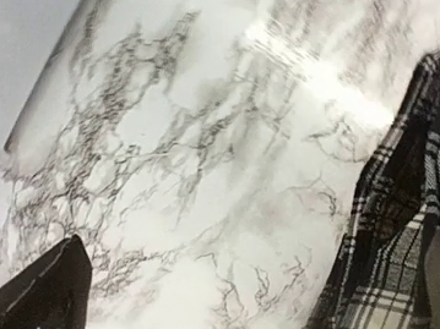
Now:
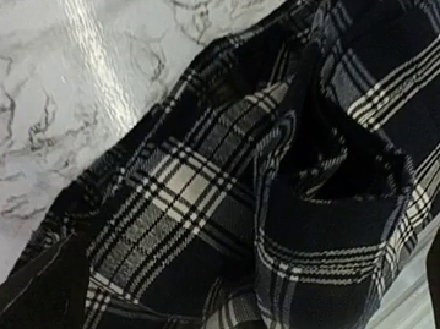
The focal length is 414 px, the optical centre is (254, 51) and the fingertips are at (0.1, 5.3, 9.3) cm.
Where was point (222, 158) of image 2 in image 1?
[407, 288]
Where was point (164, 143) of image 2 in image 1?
[354, 294]
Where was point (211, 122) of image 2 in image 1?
[385, 264]
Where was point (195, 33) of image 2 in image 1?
[348, 154]
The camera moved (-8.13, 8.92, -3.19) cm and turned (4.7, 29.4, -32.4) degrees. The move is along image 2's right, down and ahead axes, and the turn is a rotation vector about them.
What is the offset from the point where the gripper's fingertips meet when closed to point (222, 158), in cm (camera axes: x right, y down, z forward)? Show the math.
In image 1: (407, 288)
Lens distortion: noticeable, but triangulation still works here
With the camera's turn undone = (407, 288) rotated by (-4.7, -29.4, 32.4) degrees = (27, 330)
Shift in x = 27 - 222 = -195 px
Pixels from centre = 27 - 254 = -227 px
Depth = (focal length * move right - pixels from centre * move ahead) / shift = (414 * (-8.13) - (-227) * (-3.19)) / (-195) = (-3365.82 - 724.13) / (-195) = -4089.95 / (-195) = 21.0 cm
Right of the camera ~ -1.6 cm
Down from the camera ~ 5.6 cm
Offset = (right, down, depth) - fingertips = (-1.6, 5.6, 21.0) - (0.1, 5.3, 9.3) = (-1.7, 0.3, 11.7) cm
Between the fingers? no
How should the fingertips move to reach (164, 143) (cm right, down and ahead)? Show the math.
In image 1: (354, 294)
Lens distortion: noticeable, but triangulation still works here
With the camera's turn undone = (354, 294) rotated by (-4.7, -29.4, 32.4) degrees = (-37, 323)
Shift in x = -37 - 164 = -201 px
Pixels from centre = -37 - 254 = -291 px
Depth = (focal length * move right - pixels from centre * move ahead) / shift = (414 * (-8.13) - (-291) * (-3.19)) / (-201) = (-3365.82 - 928.29) / (-201) = -4294.11 / (-201) = 21.4 cm
Right of the camera ~ -4.8 cm
Down from the camera ~ 5.0 cm
Offset = (right, down, depth) - fingertips = (-4.8, 5.0, 21.4) - (0.1, 5.3, 9.3) = (-4.9, -0.3, 12.1) cm
Between the fingers? no
